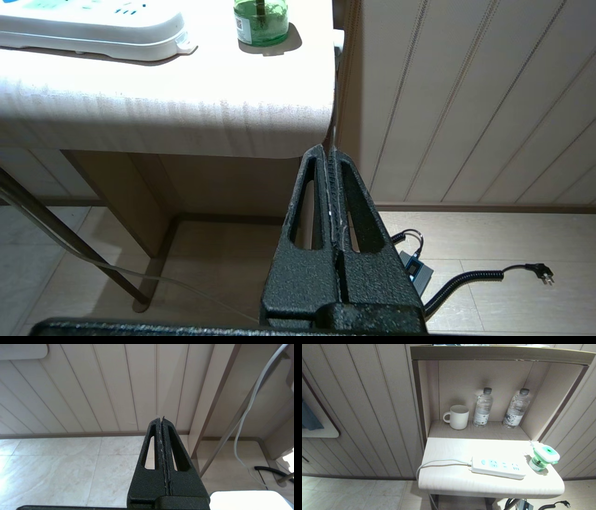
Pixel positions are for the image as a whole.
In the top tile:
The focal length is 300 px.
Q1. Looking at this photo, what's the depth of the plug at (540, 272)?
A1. Approx. 82.7 centimetres

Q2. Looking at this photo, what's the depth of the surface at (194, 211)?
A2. Approx. 89.8 centimetres

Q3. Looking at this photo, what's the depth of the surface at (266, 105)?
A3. Approx. 17.4 centimetres

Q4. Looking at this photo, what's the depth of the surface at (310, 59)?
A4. Approx. 19.7 centimetres

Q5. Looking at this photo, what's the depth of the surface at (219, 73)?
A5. Approx. 18.8 centimetres

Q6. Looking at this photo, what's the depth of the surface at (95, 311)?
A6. Approx. 76.2 centimetres

